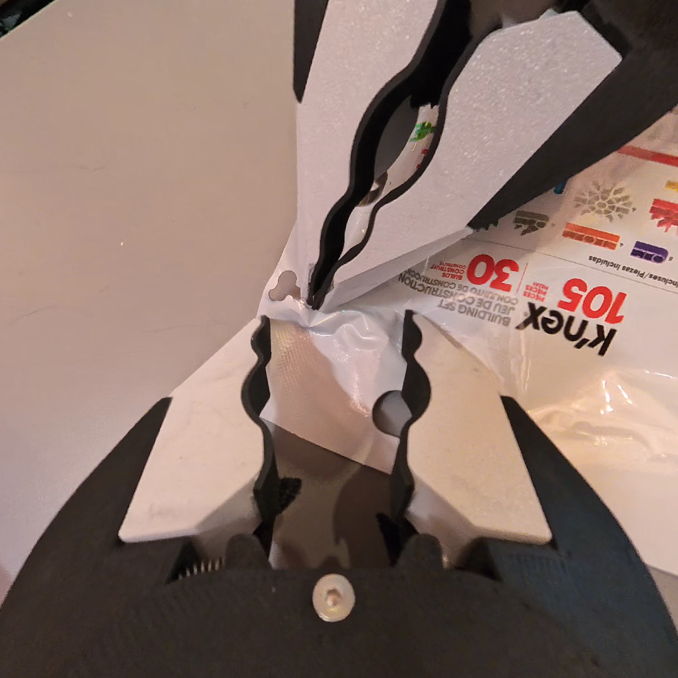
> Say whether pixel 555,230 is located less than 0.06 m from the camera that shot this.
No
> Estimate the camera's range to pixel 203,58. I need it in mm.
Roughly 197 mm
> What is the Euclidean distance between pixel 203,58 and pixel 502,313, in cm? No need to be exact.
Roughly 21 cm
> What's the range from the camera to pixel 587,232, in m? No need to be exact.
Roughly 0.14 m
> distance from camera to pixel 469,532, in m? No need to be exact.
Roughly 0.06 m
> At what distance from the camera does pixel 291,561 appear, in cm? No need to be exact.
Roughly 13 cm
